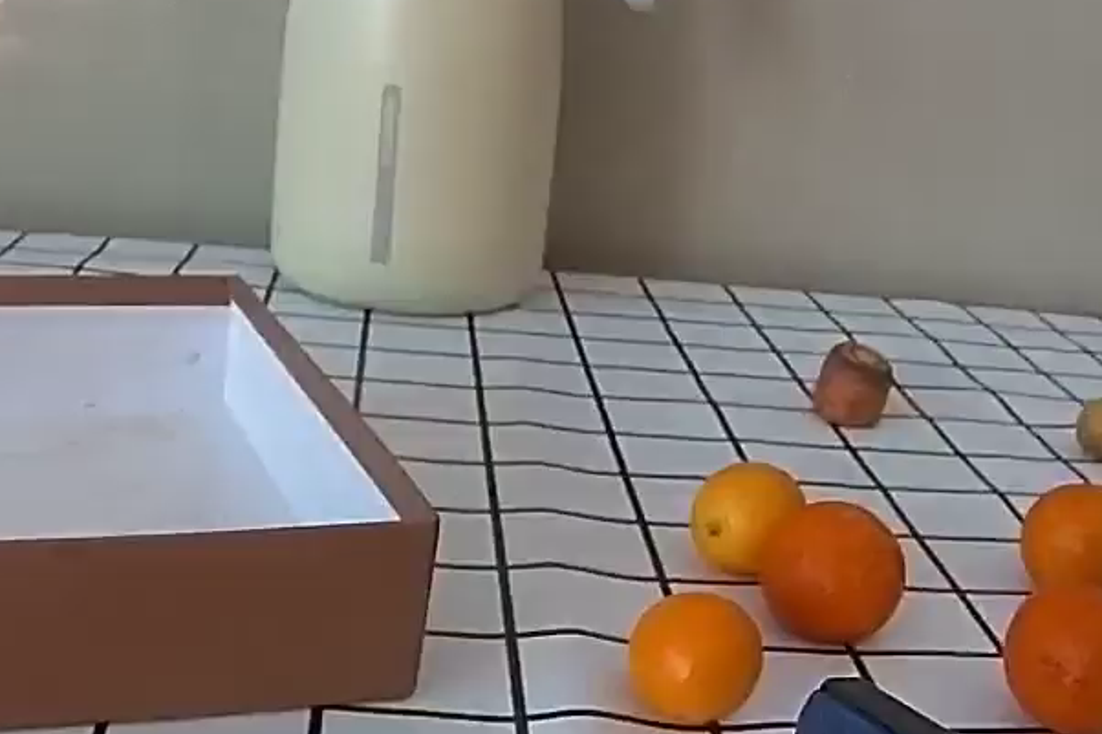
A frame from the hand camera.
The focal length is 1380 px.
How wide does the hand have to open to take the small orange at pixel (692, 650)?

Looks like 0.031 metres.

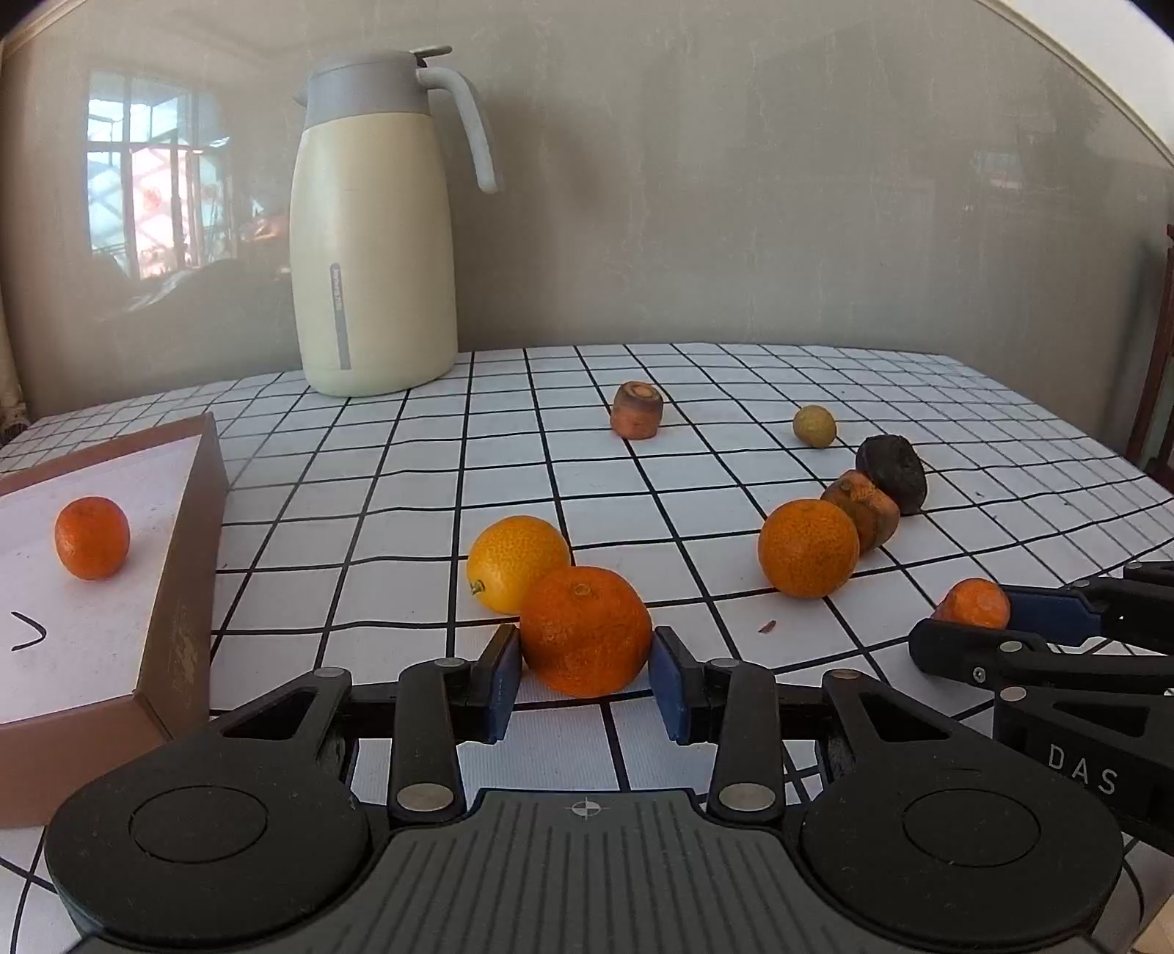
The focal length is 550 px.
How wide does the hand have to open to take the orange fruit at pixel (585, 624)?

Looks like 0.035 metres.

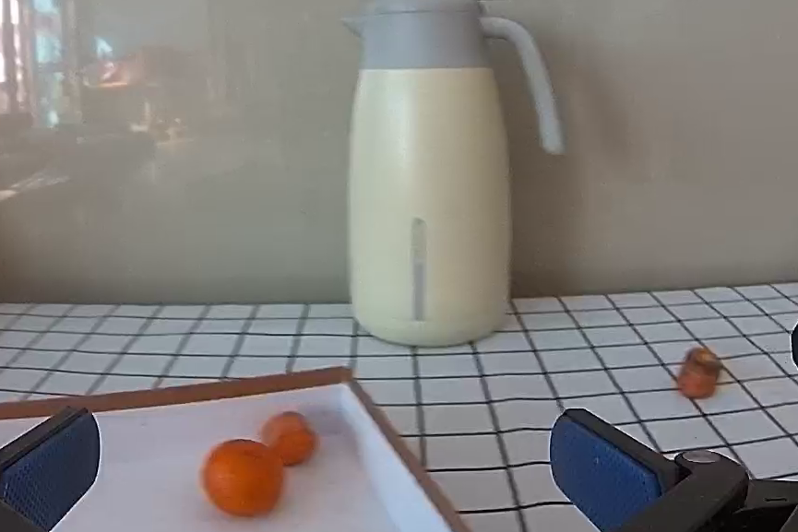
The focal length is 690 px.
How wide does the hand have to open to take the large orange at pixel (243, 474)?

Looks like 0.040 metres.

